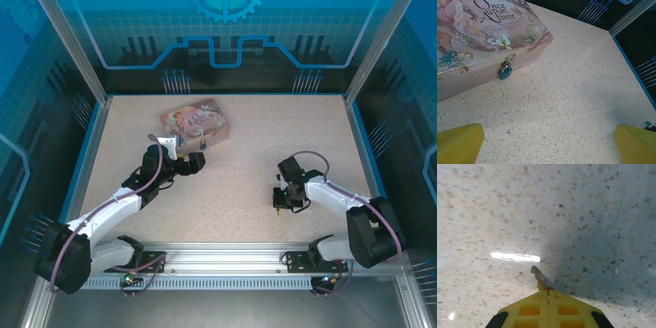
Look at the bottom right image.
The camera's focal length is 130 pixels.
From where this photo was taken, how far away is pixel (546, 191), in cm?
approximately 7.8cm
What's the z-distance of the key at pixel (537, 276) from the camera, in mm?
approximately 99mm
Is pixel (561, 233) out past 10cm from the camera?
no
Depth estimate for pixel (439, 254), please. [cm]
approximately 11.3cm
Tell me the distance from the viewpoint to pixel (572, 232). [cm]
approximately 8.3cm
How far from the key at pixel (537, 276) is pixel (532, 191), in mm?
approximately 58mm
